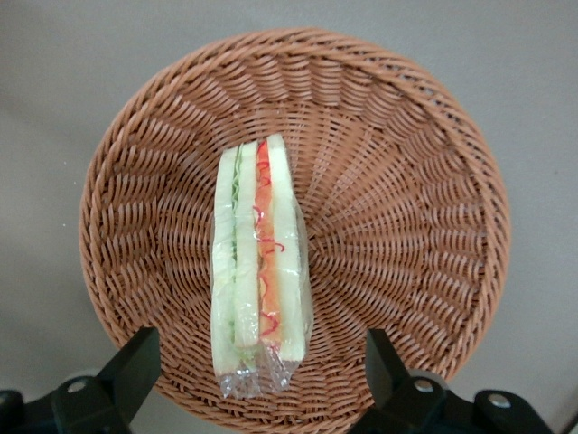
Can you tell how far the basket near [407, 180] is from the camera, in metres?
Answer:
0.264 metres
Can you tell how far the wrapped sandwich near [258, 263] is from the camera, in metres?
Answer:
0.193 metres
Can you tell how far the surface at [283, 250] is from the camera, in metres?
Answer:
0.196 metres
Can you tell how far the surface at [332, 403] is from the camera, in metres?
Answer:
0.278 metres
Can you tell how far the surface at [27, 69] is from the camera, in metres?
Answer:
0.268 metres
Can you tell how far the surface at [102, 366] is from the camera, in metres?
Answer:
0.329 metres
